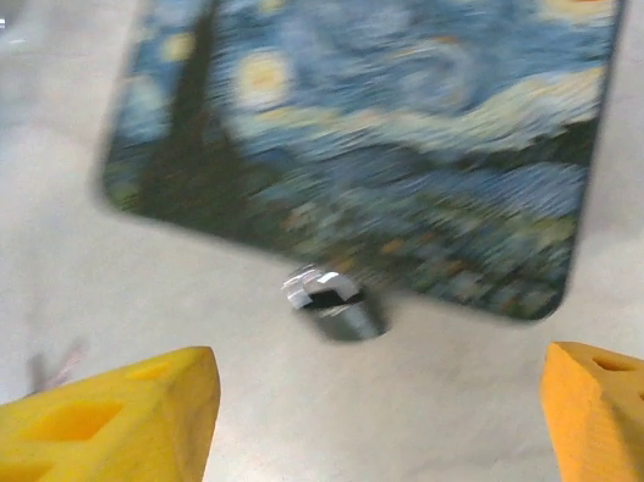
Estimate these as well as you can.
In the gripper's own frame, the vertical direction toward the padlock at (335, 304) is down.
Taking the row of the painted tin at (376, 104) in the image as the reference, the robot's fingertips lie below it.
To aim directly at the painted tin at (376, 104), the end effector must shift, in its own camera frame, up.
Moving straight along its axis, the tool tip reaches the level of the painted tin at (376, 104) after 9 centimeters.
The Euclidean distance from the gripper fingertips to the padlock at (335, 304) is 11 centimeters.
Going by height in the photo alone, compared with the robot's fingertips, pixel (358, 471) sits lower.
